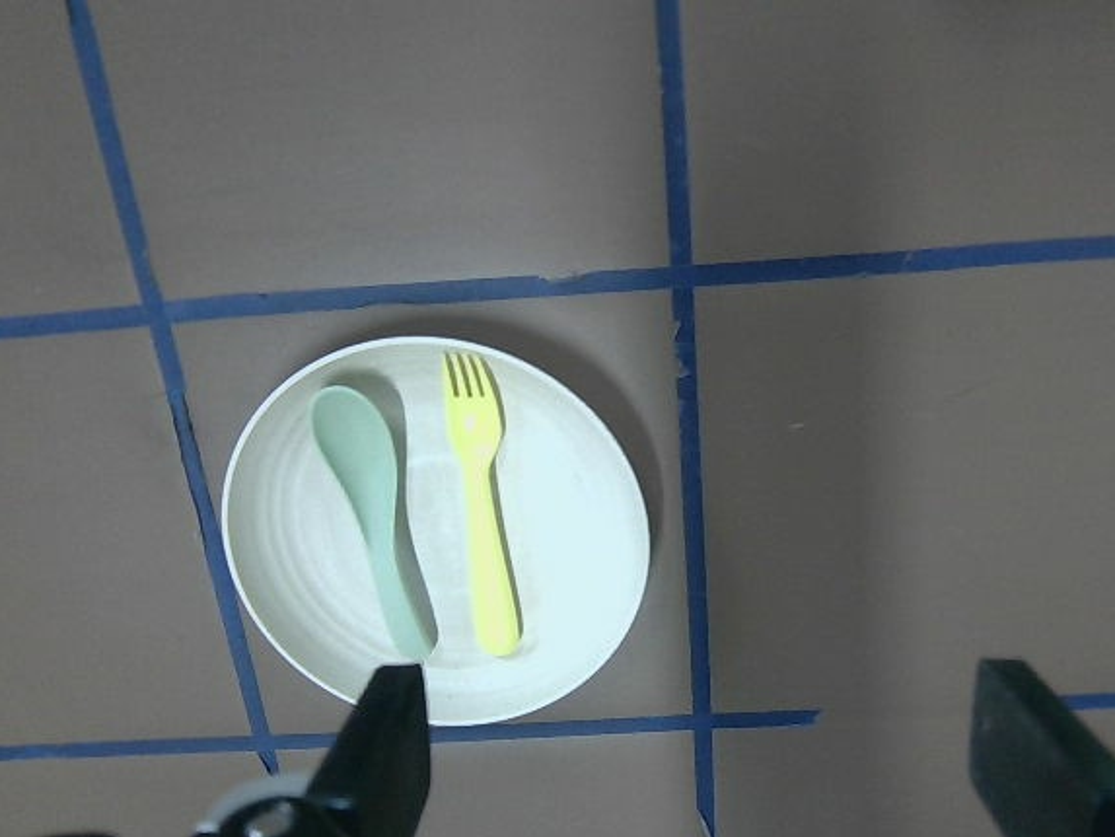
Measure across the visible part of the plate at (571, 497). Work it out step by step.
Real size: about 20.3 cm
Edges: (226, 476), (645, 581)
Size in pixels = sqrt((645 - 226)^2 + (581 - 476)^2) = 432 px
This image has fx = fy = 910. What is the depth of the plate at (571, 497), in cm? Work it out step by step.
Depth = focal length * real size / size in pixels = 910 * 20.3 / 432 = 42.8 cm
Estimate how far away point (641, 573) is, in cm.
43.0
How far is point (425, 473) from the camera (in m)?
0.44
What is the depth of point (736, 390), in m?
0.42
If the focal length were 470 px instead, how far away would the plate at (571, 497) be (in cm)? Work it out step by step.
Depth = focal length * real size / size in pixels = 470 * 20.3 / 432 = 22.1 cm
